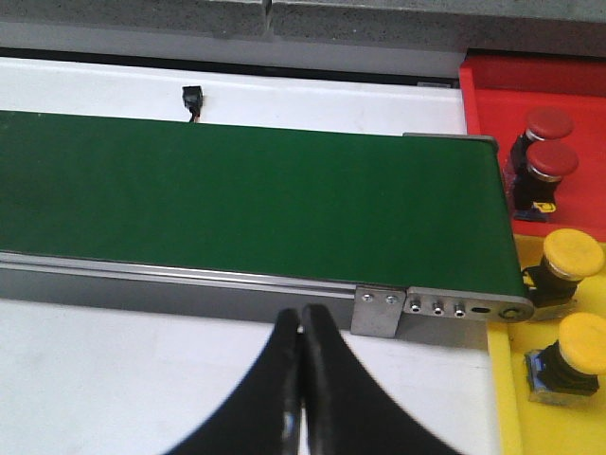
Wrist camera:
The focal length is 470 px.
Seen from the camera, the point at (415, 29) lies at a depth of 19.3 inches.
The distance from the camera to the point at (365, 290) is 12.1 inches.
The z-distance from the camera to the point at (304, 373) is 3.5 inches.
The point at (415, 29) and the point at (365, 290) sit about 12.3 inches from each other.
